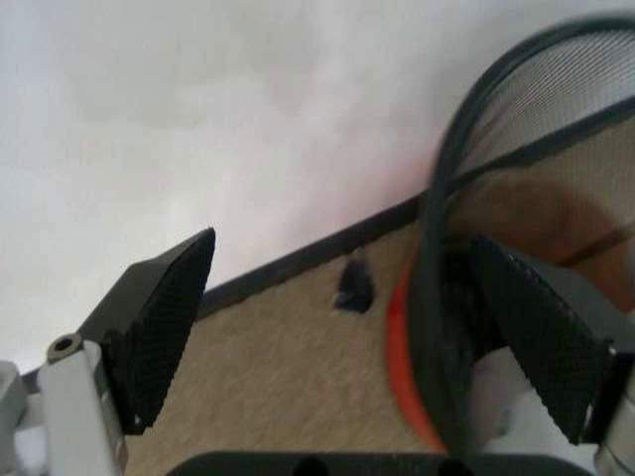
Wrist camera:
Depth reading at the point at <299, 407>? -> around 37 cm
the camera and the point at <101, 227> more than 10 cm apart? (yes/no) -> yes
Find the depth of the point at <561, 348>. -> around 8 cm
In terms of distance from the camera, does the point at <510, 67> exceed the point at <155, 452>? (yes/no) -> no
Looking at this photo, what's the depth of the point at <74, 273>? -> around 25 cm
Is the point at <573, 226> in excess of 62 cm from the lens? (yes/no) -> no
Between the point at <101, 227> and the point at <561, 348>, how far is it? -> around 27 cm
